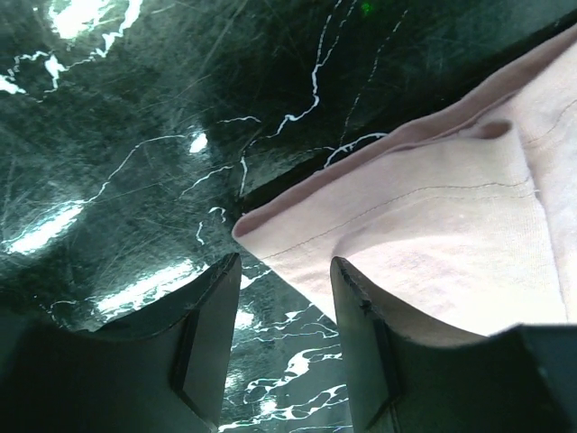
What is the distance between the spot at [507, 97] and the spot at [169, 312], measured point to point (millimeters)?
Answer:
115
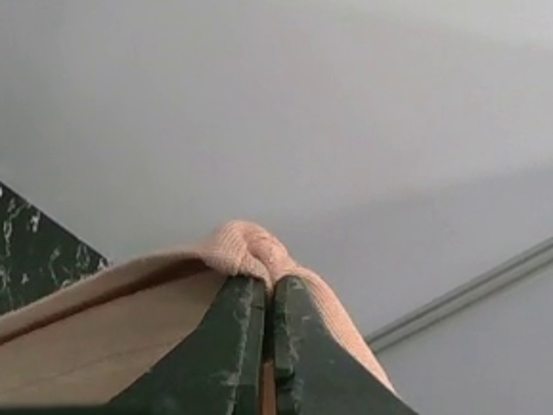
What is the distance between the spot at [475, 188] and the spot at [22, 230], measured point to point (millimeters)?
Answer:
640
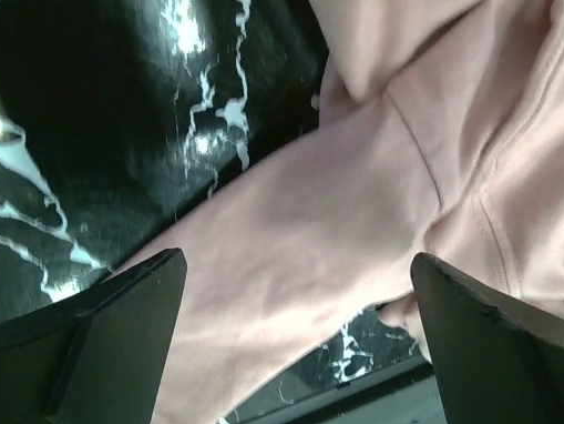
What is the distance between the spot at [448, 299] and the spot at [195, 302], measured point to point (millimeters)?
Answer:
98
